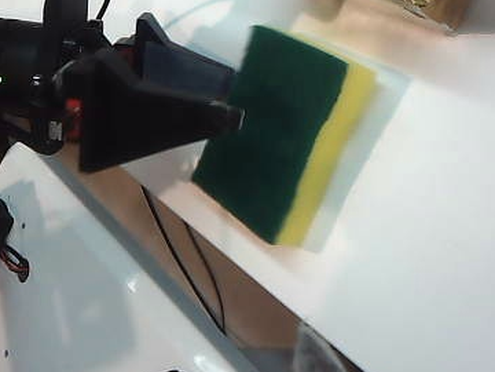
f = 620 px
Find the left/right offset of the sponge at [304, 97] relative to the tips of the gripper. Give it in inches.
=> Looks like 3 inches right.
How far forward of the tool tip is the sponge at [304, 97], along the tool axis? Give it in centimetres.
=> About 21 centimetres.
